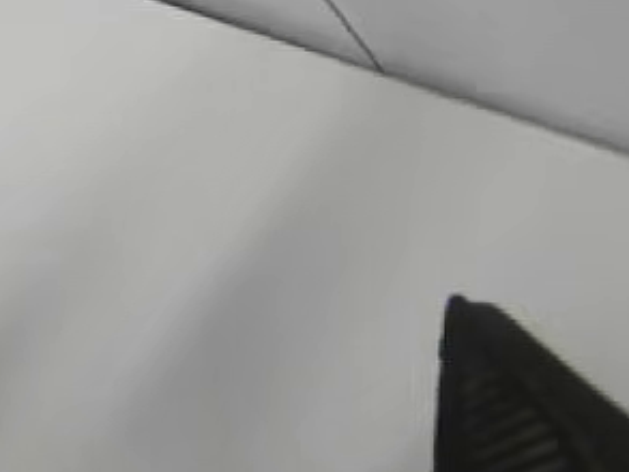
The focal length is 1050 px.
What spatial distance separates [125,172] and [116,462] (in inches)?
5.73

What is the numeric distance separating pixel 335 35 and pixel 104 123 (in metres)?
0.143

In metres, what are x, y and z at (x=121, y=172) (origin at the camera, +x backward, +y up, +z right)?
(-0.482, 0.029, -0.090)

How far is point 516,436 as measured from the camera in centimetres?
9.8

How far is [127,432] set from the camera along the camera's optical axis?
39.3 cm

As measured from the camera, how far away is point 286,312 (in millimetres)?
380

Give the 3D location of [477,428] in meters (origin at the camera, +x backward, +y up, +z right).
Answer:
(-0.108, -0.019, 0.016)

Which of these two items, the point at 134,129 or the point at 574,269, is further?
the point at 134,129

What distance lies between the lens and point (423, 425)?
32.6 centimetres

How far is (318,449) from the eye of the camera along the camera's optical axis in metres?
0.342

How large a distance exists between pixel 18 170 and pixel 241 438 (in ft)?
0.783

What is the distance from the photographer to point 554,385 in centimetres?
10.1

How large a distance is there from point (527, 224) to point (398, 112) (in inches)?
3.15

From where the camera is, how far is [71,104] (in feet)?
1.773

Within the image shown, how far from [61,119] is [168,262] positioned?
14.7 centimetres

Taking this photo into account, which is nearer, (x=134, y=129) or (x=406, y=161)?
(x=406, y=161)

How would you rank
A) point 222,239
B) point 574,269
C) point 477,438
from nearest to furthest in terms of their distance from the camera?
1. point 477,438
2. point 574,269
3. point 222,239

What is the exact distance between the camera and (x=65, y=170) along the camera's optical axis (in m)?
0.510

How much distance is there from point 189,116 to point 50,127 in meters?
0.105

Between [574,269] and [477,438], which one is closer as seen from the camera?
[477,438]

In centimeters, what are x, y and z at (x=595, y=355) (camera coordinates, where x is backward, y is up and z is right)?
(-30.8, -3.3, 7.8)

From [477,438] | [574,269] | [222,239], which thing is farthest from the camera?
[222,239]

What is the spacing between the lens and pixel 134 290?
43.3 centimetres
